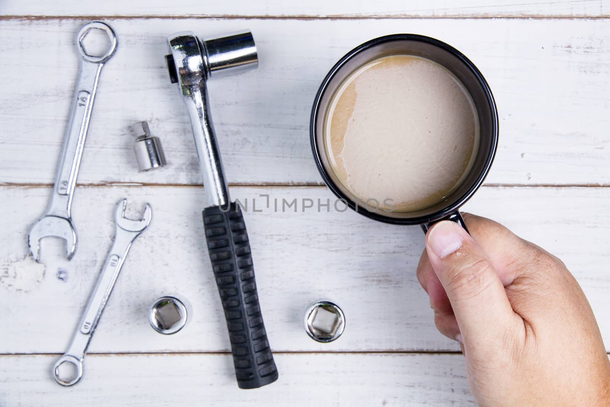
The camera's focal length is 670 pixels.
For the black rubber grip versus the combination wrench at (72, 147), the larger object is the combination wrench.
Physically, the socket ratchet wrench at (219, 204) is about 223 mm in length.
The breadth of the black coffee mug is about 105 mm.
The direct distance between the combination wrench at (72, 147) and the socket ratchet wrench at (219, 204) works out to 109 mm.
